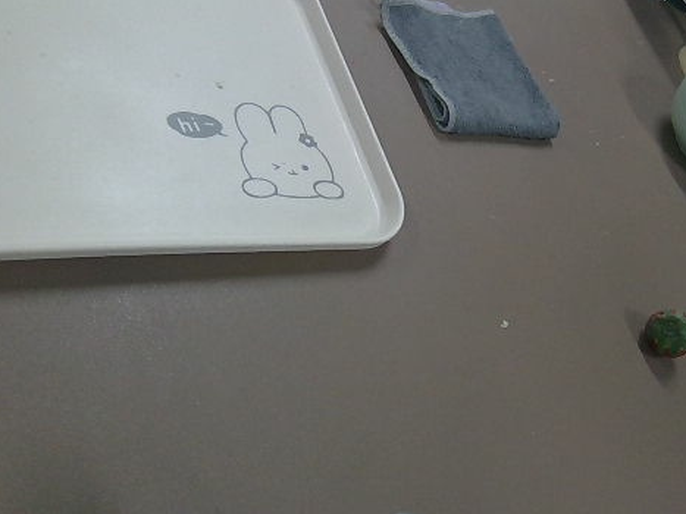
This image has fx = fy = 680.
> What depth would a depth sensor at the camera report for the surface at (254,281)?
31.7 cm
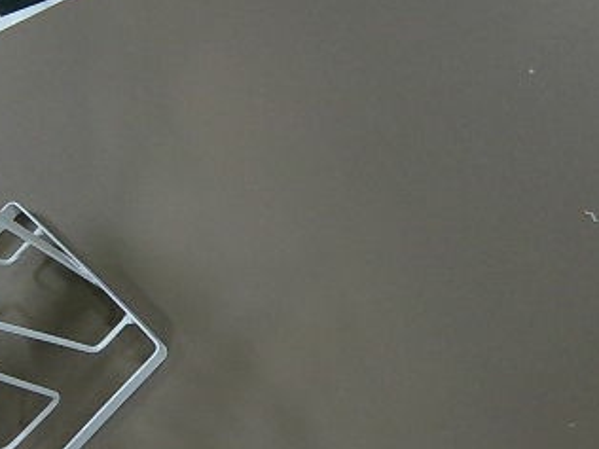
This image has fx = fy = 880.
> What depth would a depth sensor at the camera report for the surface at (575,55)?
48.3 cm
